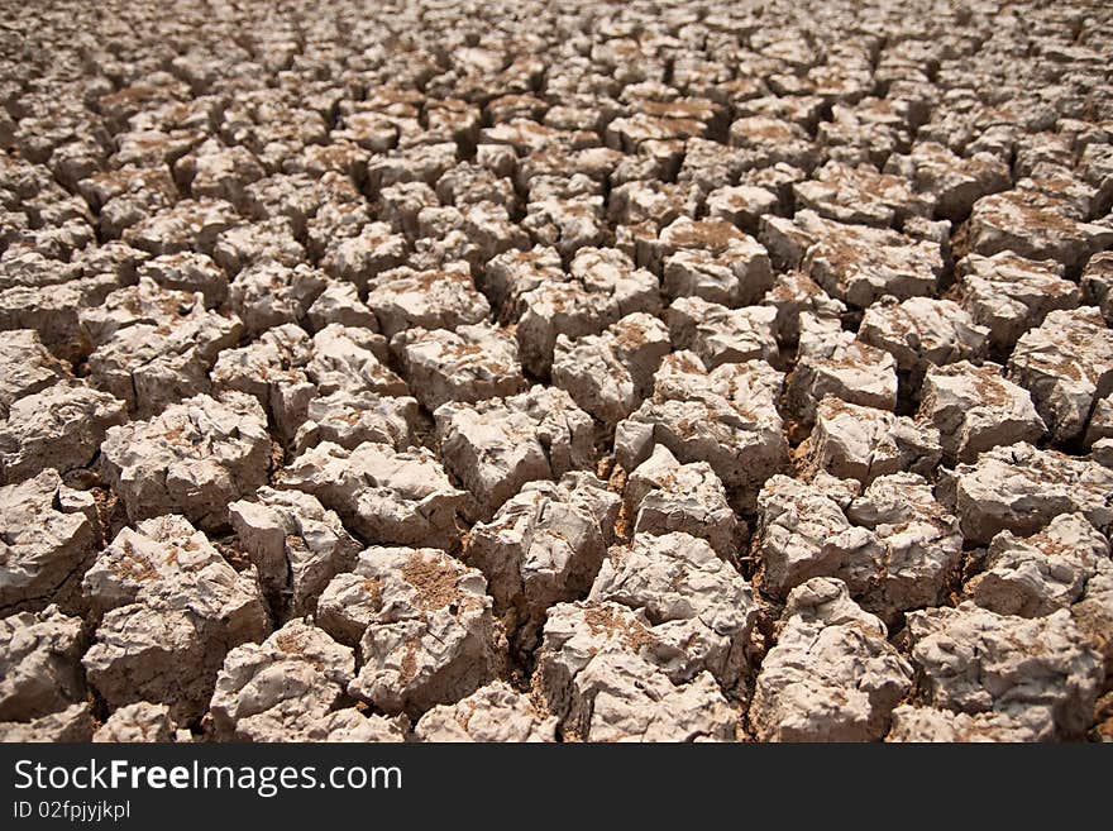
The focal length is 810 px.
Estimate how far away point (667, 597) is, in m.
0.473
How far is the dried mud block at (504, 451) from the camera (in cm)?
58.4
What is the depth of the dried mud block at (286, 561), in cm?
50.5
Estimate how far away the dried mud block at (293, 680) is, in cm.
43.4
